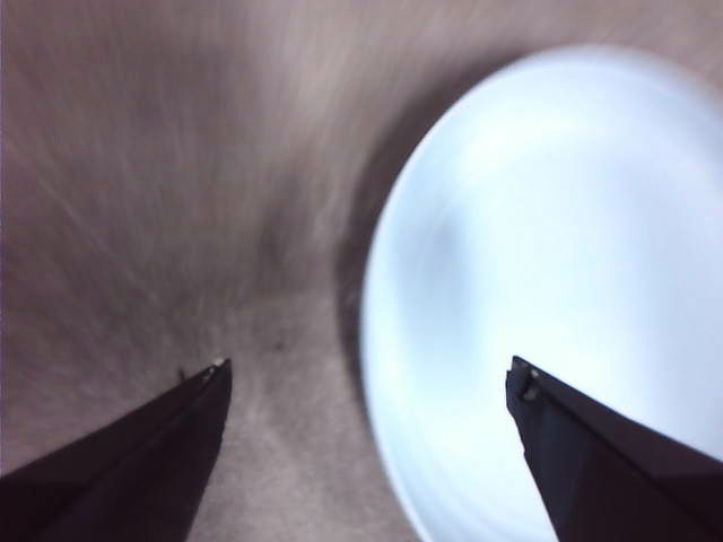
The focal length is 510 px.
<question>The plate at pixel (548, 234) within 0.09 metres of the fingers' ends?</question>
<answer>No.</answer>
